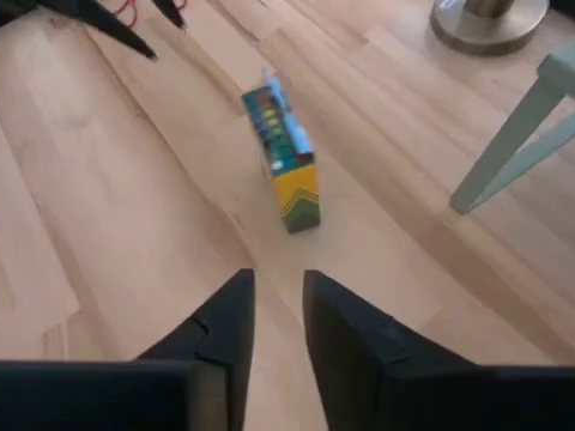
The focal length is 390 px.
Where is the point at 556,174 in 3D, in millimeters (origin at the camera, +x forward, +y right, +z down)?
(332, 215, -33)

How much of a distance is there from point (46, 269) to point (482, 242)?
360 millimetres

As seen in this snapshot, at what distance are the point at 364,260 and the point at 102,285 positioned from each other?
216 mm

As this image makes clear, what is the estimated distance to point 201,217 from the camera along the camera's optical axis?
0.333m

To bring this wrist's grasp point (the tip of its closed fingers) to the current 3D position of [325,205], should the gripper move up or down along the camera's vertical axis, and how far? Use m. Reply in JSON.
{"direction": "up", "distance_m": 0.028}

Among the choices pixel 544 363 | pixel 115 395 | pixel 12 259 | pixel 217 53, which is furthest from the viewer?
pixel 217 53

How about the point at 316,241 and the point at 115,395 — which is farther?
the point at 316,241

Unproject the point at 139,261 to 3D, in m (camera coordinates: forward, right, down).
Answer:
(0.317, -0.126, 0.039)

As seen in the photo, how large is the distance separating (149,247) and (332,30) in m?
0.298

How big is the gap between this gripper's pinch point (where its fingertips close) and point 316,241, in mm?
210

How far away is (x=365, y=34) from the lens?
16.40 inches

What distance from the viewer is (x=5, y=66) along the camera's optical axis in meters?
0.435

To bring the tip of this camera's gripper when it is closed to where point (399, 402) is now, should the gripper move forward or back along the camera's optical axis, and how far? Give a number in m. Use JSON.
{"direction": "back", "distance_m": 0.055}

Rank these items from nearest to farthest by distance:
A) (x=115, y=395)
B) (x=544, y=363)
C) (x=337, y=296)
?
(x=115, y=395)
(x=337, y=296)
(x=544, y=363)

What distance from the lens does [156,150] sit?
367 millimetres

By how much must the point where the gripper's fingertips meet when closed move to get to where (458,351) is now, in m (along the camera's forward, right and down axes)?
(0.168, 0.117, 0.075)

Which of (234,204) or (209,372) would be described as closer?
(209,372)

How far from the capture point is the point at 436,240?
314mm

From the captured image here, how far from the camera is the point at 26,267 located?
0.319 m

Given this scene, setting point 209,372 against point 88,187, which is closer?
point 209,372

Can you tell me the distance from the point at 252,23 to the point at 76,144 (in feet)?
0.773

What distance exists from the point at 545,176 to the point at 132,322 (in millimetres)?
352

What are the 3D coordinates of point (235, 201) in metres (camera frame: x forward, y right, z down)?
(0.338, -0.046, -0.012)

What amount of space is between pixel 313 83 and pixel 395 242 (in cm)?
18.2

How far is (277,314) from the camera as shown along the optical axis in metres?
0.294

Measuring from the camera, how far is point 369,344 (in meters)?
0.066

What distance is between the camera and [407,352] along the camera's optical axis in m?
0.064
